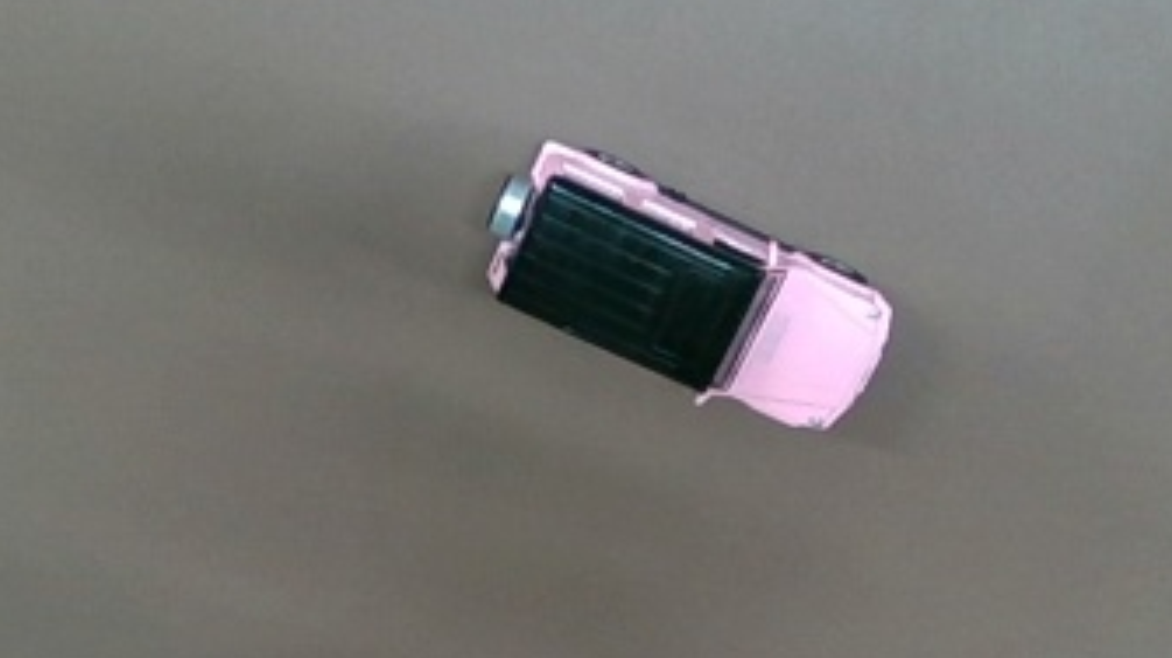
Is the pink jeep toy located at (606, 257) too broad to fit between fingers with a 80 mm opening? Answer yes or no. no
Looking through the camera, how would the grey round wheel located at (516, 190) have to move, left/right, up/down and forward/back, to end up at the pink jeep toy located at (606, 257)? 27 mm right, 22 mm down, 15 mm back
